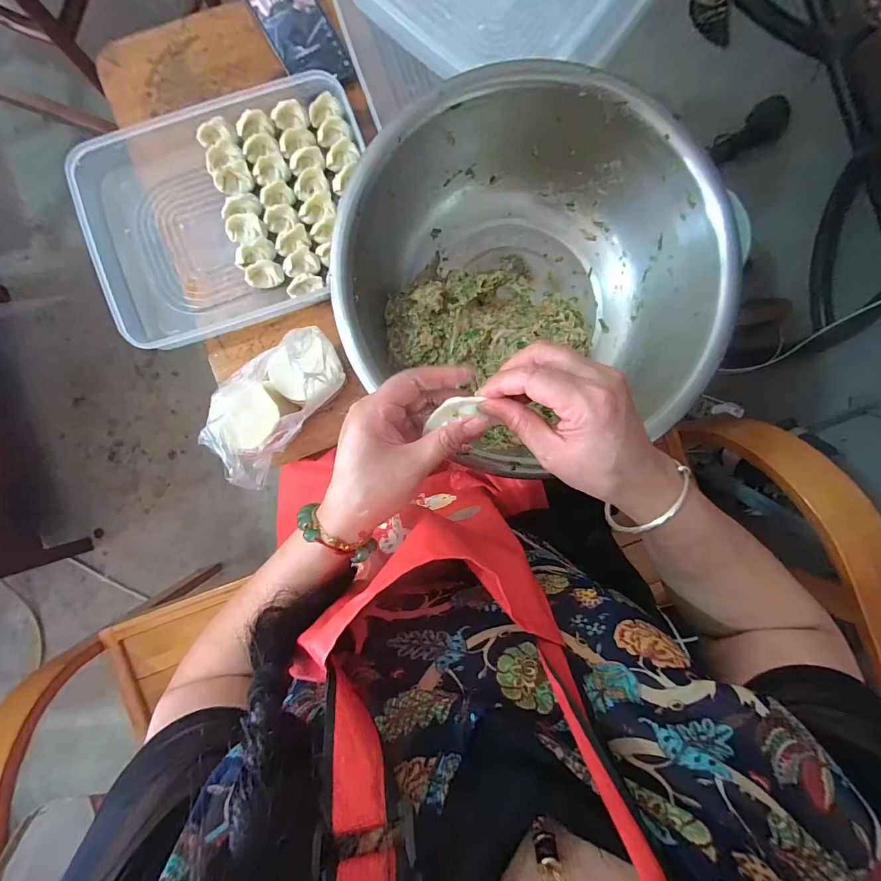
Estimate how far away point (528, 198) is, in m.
0.36
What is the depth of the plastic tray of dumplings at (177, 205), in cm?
48.0
